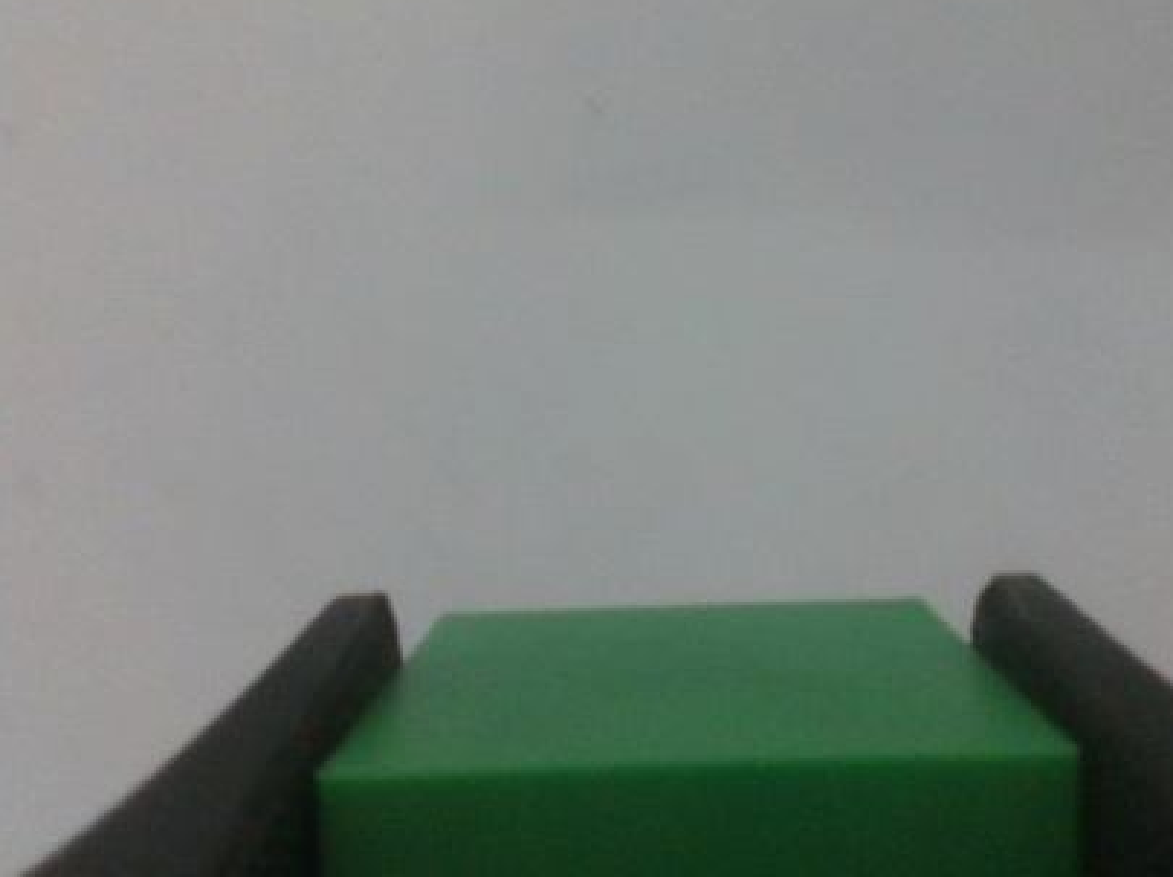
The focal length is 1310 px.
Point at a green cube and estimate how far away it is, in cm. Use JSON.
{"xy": [702, 742], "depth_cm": 10.0}
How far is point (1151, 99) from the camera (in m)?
0.279
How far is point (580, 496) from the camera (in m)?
0.263
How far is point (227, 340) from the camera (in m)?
0.261
